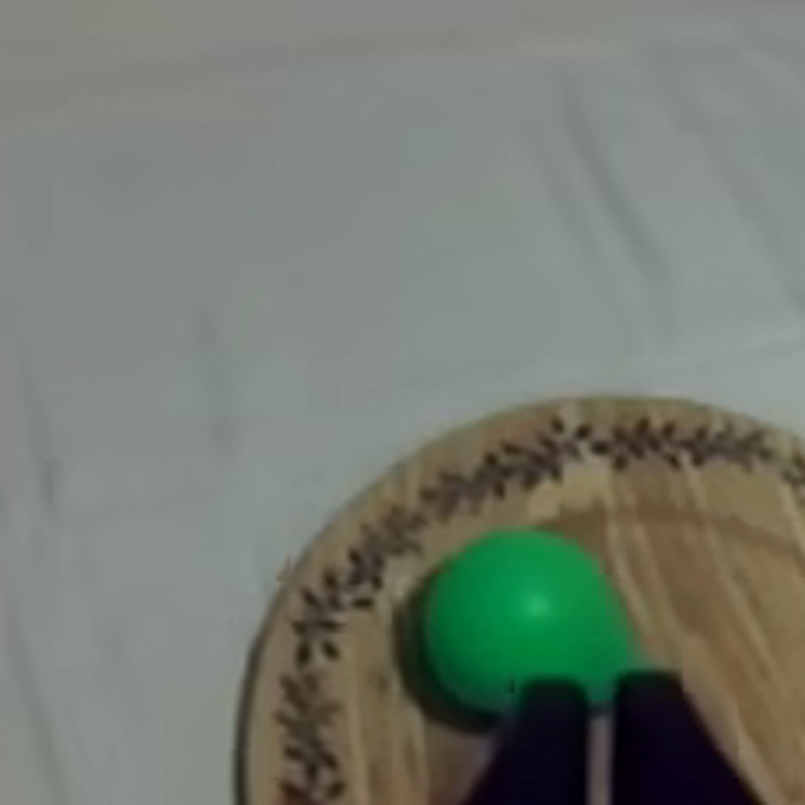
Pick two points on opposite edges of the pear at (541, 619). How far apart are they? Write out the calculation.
True span ≈ 7.1 cm
Edge pixels: (422, 632), (620, 611)
Span in the image = √((620 - 422)² + (632 - 611)²) = 199 px
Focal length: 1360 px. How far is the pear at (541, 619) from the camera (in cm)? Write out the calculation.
Distance from the camera = focal length · true span / span in the image = 1360 · 7.1 / 199 = 48.5 cm
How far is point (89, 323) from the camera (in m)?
0.577
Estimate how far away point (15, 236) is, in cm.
59.6
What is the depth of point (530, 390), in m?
0.591
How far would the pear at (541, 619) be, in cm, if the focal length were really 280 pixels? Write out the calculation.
Distance from the camera = focal length · true span / span in the image = 280 · 7.1 / 199 = 10.0 cm
